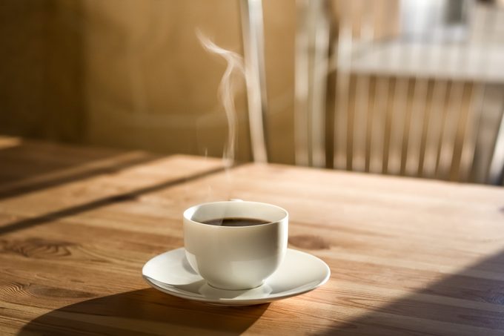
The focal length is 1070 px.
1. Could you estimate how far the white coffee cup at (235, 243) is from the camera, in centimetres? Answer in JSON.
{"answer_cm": 83.9}
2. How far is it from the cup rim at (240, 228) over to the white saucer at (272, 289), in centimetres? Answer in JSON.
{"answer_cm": 6.1}
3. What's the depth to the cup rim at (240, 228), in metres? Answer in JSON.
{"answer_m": 0.837}
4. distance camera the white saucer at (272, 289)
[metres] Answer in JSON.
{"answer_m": 0.860}
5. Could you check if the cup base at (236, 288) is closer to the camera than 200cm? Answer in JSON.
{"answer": true}
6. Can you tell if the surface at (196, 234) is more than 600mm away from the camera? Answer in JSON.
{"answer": true}
